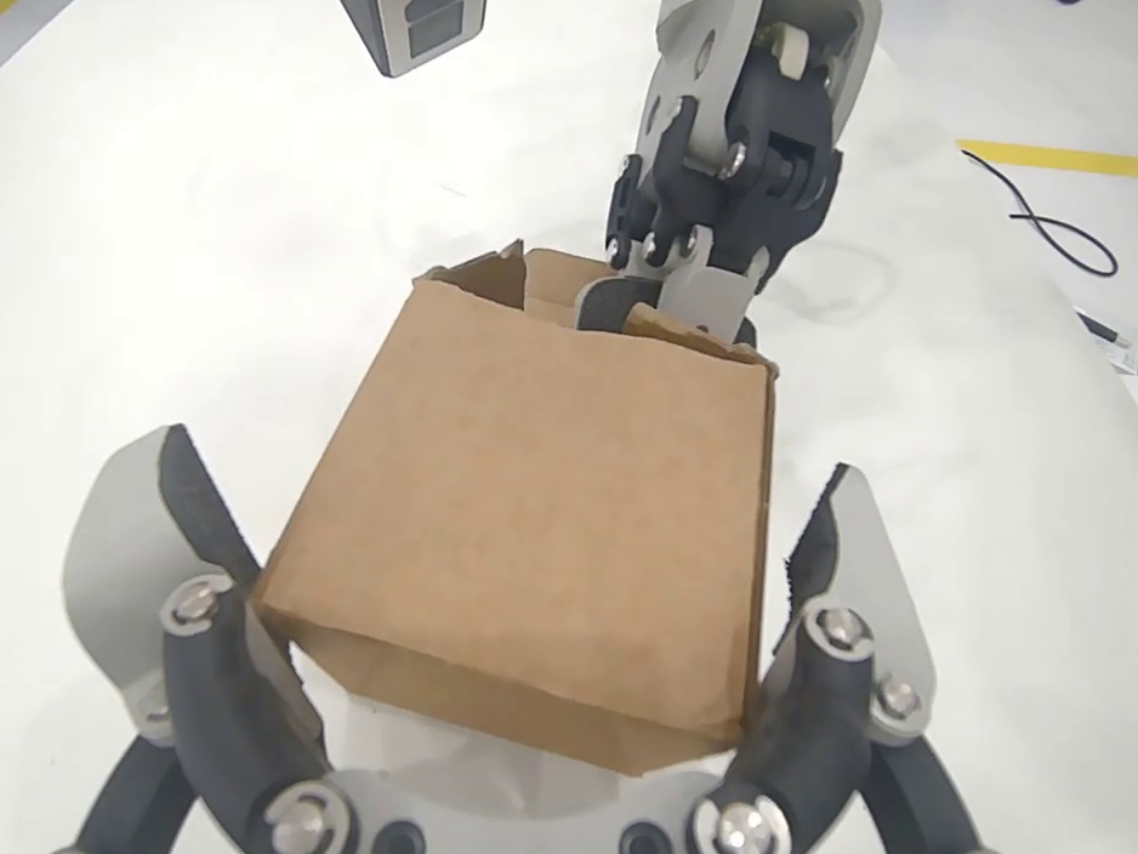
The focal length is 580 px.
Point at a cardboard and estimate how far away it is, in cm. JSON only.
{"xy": [524, 536], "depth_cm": 10.0}
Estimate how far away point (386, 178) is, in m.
0.285
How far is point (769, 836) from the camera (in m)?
0.057
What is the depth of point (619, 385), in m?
0.120
